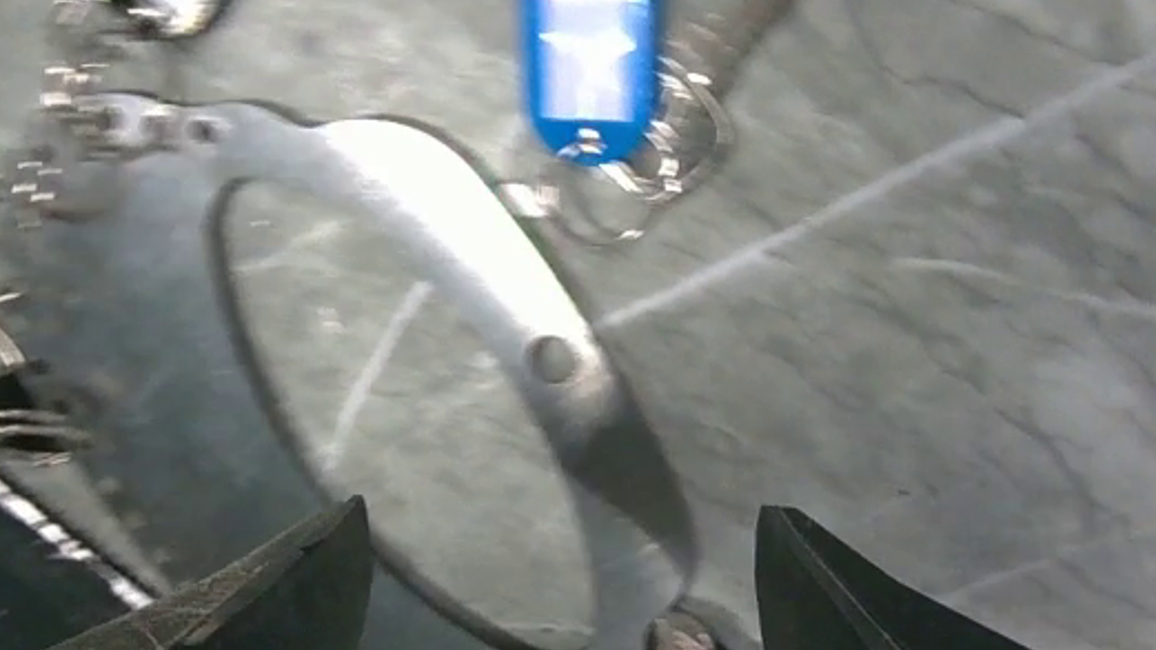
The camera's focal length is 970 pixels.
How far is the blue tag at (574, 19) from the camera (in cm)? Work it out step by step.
Physical size ≈ 2.2 cm
Endpoints: (522, 19), (660, 19)
Size in pixels = 660 − 522 = 138 px
Distance from the camera = focal length × physical size / size in pixels = 970 × 2.2 / 138 = 15.5 cm
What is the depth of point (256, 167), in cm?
17.7
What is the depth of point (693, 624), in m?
0.196
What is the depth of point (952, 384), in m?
0.164
